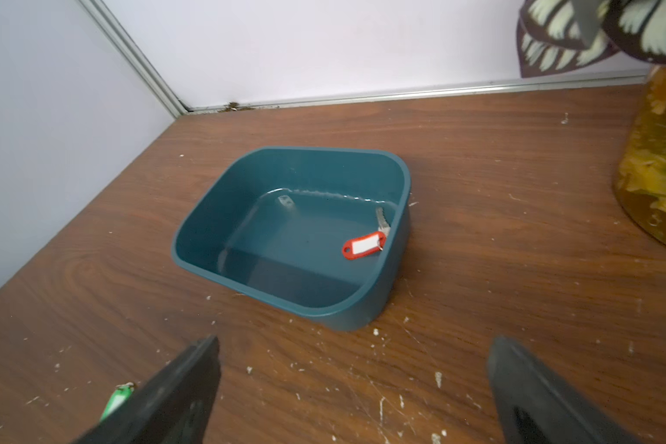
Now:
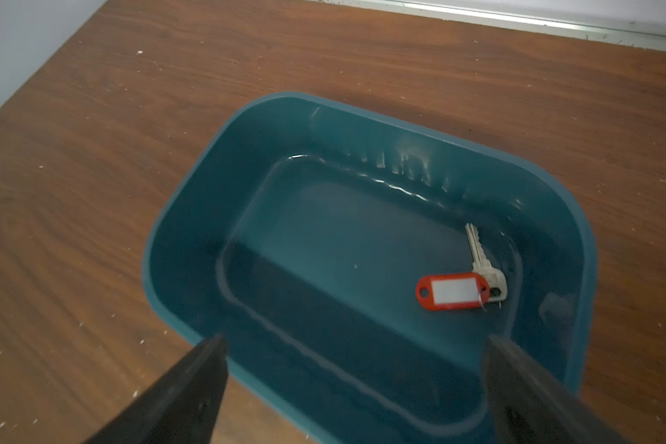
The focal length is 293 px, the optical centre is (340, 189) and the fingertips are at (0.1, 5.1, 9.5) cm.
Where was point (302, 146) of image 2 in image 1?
[277, 182]
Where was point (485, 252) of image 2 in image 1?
[386, 220]
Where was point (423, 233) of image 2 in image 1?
[350, 218]
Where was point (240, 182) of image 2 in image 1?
[235, 208]
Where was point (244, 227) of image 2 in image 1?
[237, 238]
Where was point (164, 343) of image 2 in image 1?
[181, 316]
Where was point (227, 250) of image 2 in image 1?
[225, 252]
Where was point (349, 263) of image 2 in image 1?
[304, 245]
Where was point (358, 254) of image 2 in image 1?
[310, 239]
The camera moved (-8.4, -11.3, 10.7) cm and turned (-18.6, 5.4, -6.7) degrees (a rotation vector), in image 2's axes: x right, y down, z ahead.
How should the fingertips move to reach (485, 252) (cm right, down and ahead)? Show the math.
Match in image 1: (386, 220)
Lens distortion: small
Without the rotation = (386, 220) rotated by (18.6, -5.4, 6.7) degrees = (360, 128)
Shift in x = 360 - 485 = -125 px
Pixels from centre = 360 - 340 = 20 px
Depth = (focal length * move right - pixels from centre * move ahead) / shift = (293 * (-8.4) - 20 * 10.7) / (-125) = (-2461.2 - 214) / (-125) = -2675.2 / (-125) = 21.4 cm
Right of the camera: about 10.6 cm
Down from the camera: about 4.3 cm
Offset = (right, down, depth) - fingertips = (10.6, 4.3, 21.4) - (0.1, 5.1, 9.5) = (10.5, -0.8, 11.9) cm
Would closing now pinch that exact spot? no
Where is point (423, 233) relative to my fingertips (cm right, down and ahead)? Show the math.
Match in image 1: (350, 218)
Lens distortion: small
Without the rotation = (350, 218) rotated by (18.6, -5.4, 6.7) degrees = (324, 121)
Shift in y = 121 - 233 = -112 px
Pixels from centre = 121 - 189 = -68 px
Depth = (focal length * move down - pixels from centre * move ahead) / shift = (293 * (-11.3) - (-68) * 10.7) / (-112) = (-3310.9 - (-727.6)) / (-112) = -2583.3 / (-112) = 23.1 cm
Right of the camera: about 6.5 cm
Down from the camera: about 3.3 cm
Offset = (right, down, depth) - fingertips = (6.5, 3.3, 23.1) - (0.1, 5.1, 9.5) = (6.4, -1.8, 13.6) cm
Would closing now pinch that exact spot? no
